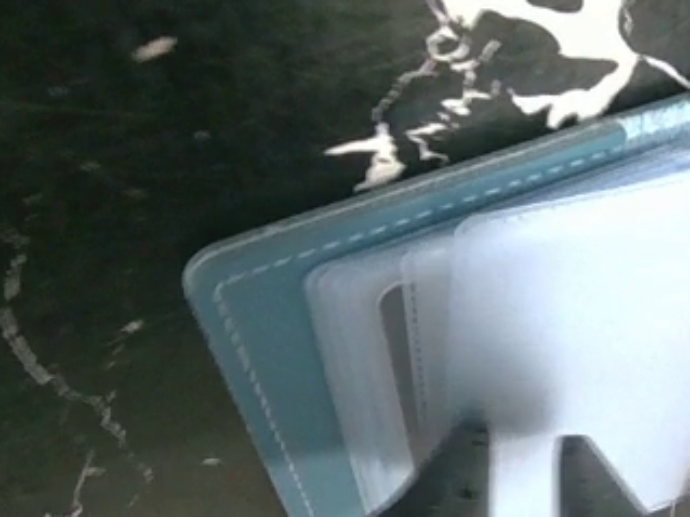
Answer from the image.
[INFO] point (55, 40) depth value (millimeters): 95
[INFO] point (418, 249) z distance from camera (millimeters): 122
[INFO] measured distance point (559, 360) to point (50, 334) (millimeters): 71
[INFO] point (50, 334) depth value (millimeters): 120
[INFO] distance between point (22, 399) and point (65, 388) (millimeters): 5
